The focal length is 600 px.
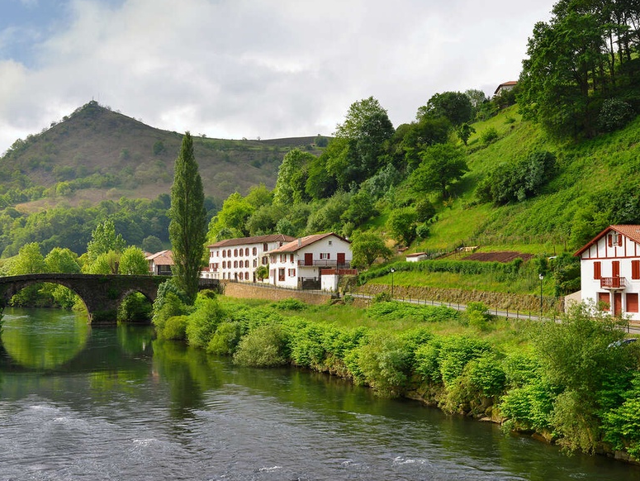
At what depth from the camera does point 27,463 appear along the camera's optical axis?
24.6m

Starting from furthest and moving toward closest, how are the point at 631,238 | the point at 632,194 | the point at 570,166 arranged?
the point at 570,166
the point at 632,194
the point at 631,238

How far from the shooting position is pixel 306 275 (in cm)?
7613

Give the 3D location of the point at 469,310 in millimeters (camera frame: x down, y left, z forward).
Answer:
(4915, -10524, 42420)

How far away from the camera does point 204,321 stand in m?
58.1

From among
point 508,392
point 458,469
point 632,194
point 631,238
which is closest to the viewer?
point 458,469

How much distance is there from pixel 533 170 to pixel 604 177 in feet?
30.0

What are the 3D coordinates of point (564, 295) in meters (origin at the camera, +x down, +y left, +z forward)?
(4.19, -18.66, 45.99)

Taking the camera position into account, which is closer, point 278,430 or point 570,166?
point 278,430

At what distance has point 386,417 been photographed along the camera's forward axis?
3119 centimetres

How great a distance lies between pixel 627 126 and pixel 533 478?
57083 millimetres

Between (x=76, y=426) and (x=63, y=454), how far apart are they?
14.7 feet

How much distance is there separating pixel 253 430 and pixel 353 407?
6634mm

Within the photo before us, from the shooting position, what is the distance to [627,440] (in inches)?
929

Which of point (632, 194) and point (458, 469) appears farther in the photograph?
point (632, 194)

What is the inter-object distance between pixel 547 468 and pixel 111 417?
21.6m

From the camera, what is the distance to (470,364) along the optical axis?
31186 mm

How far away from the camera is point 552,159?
235ft

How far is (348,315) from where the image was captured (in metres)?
52.4

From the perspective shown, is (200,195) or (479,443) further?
(200,195)

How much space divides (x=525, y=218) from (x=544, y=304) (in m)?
23.1

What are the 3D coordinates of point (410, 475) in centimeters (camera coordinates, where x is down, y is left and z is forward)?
(904, -349, 2319)

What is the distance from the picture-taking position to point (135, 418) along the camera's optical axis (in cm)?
3172
